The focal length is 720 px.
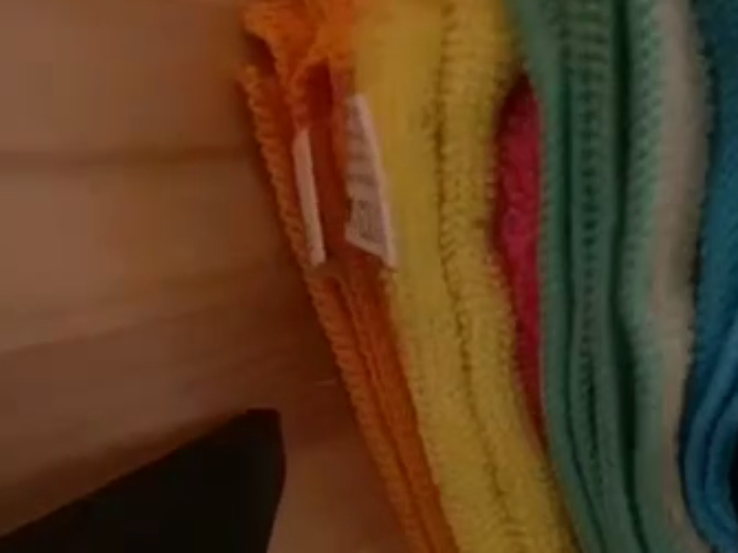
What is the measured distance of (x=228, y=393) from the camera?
102mm

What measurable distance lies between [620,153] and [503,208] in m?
0.017

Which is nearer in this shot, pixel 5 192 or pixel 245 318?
pixel 5 192

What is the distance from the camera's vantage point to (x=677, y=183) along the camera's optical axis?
86 mm

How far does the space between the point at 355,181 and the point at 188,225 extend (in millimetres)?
23

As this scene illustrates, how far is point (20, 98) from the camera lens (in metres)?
0.087

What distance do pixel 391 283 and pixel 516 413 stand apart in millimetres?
26

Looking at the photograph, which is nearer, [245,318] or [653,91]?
[653,91]

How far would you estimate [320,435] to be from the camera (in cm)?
11.3

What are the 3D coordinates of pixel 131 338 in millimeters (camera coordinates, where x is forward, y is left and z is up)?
(93, 30, -8)

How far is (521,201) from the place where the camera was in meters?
0.095

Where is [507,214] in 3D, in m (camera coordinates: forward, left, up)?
(0.096, -0.019, 0.008)

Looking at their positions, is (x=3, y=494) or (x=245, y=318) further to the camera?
(x=245, y=318)

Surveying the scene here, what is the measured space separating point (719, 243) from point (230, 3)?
76 mm

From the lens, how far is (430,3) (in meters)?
0.094

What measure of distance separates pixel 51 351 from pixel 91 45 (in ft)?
0.123

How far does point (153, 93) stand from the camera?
98mm

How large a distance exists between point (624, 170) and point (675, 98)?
10 millimetres

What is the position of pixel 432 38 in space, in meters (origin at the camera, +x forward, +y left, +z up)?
(0.094, -0.009, 0.031)

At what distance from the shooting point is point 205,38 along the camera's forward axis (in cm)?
10.4

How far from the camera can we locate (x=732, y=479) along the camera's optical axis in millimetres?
98
